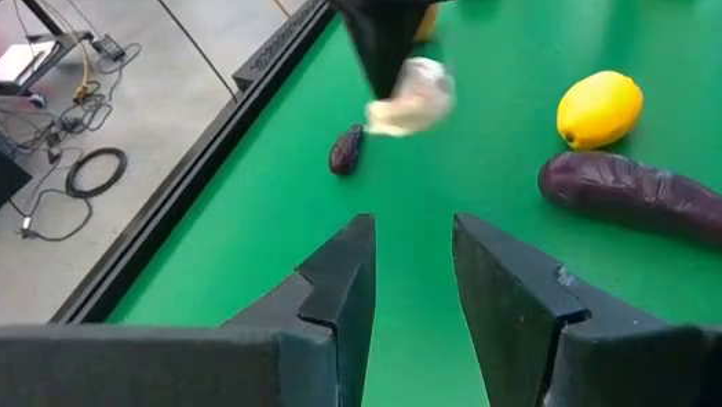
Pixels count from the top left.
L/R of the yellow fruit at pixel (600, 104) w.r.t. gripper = Right.
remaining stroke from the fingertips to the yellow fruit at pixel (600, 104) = 21 centimetres.
